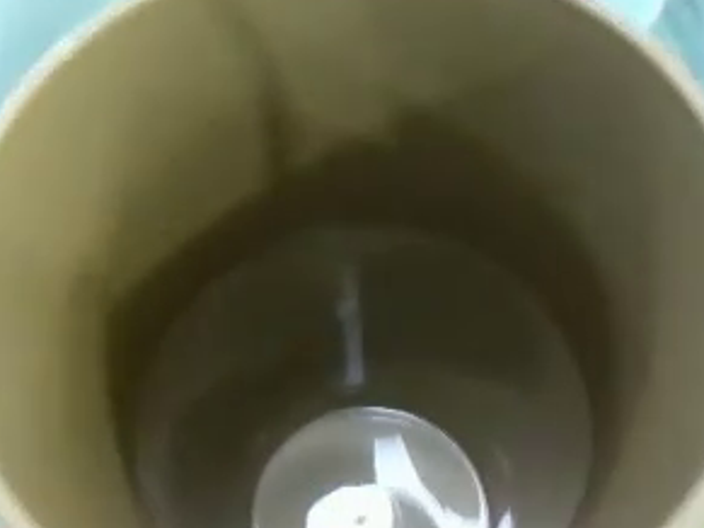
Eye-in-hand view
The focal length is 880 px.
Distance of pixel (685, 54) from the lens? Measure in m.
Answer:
0.286 m
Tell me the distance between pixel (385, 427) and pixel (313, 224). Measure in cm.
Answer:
4.7 cm
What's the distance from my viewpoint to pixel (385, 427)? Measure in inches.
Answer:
6.8 in
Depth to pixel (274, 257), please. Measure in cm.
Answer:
15.1 cm
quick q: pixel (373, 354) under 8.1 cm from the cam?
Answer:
nope
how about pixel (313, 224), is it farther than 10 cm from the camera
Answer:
yep
